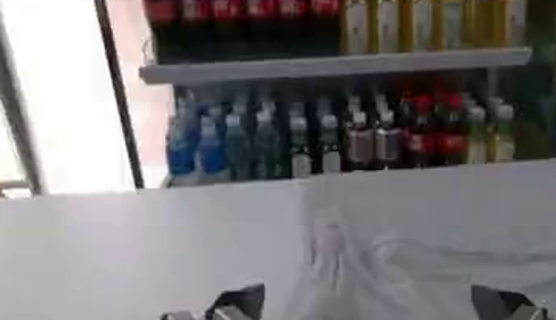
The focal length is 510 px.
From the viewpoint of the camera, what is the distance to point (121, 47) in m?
1.829

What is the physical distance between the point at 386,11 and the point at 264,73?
0.306 meters

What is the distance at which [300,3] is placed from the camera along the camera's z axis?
112.5 centimetres

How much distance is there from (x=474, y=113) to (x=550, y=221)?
90.4 centimetres

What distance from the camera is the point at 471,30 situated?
1.136 m

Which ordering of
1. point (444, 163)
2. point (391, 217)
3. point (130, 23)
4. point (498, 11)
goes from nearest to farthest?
1. point (391, 217)
2. point (498, 11)
3. point (444, 163)
4. point (130, 23)

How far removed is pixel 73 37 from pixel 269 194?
5.327 ft

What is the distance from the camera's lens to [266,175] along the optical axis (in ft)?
4.190

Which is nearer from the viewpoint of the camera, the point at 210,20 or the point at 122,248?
the point at 122,248

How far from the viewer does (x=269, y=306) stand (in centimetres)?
29.8

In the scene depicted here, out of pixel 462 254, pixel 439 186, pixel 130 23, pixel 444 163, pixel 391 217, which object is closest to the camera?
pixel 462 254

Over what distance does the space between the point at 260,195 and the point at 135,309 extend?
14.6 centimetres

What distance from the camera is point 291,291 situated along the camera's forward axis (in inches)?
12.15

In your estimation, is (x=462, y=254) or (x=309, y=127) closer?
(x=462, y=254)

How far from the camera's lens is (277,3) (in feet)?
3.710

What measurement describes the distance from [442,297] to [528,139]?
3.445ft

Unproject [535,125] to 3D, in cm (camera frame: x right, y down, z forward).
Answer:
(61.5, -8.2, 115.5)

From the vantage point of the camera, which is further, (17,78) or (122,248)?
(17,78)

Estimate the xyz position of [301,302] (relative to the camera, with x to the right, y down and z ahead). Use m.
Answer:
(0.015, 0.083, 0.297)

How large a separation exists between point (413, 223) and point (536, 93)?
94.7cm

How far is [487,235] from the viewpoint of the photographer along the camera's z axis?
33.9 cm

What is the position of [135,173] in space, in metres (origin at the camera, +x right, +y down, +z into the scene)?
(-0.315, 0.032, 1.188)

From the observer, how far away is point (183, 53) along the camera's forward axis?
47.10 inches
